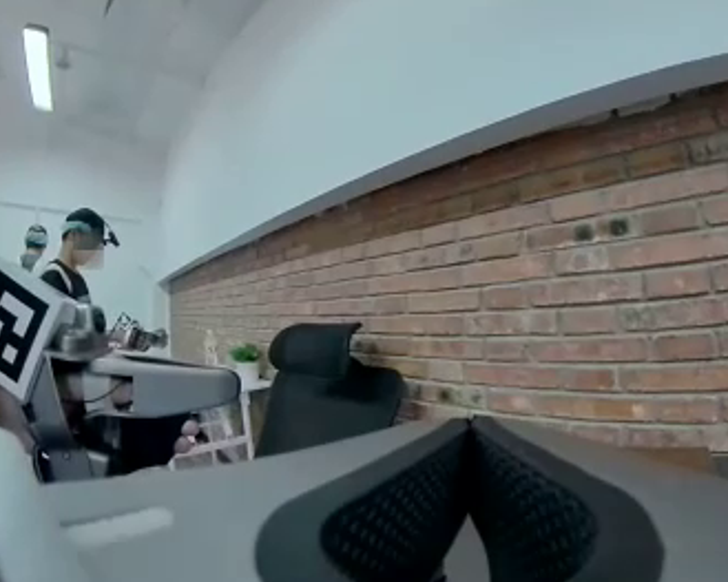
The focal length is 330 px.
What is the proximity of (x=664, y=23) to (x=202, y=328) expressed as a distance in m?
2.992

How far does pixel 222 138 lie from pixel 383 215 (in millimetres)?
1513

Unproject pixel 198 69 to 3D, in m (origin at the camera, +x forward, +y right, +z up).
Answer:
(2.631, -1.600, 1.874)

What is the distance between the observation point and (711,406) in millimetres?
360

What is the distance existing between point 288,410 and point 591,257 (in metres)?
0.954

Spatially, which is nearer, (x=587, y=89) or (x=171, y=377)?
(x=171, y=377)

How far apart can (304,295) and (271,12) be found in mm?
1687

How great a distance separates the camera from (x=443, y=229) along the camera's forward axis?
82.1 cm

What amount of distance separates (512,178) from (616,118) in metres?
0.262

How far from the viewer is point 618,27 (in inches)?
13.25

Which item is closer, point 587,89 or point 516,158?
point 587,89

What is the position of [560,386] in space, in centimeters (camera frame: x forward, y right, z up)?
(58.8, 38.6, -20.6)

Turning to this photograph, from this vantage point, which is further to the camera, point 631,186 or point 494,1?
point 494,1

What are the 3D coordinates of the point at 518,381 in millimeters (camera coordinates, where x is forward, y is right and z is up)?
(663, 325, -207)

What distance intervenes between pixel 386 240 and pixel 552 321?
54.6 centimetres

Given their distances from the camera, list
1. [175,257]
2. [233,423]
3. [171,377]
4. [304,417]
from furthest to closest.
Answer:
[175,257], [233,423], [304,417], [171,377]

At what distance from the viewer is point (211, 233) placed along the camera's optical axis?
77.63 inches

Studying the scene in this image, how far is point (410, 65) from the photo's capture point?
2.373 feet

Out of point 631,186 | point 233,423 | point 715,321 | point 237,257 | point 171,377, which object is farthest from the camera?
point 237,257

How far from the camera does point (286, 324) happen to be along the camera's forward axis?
4.868 ft

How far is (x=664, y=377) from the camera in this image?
1.402ft

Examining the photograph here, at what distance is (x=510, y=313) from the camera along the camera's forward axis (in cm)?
67.7

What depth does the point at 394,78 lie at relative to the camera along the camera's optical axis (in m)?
0.765
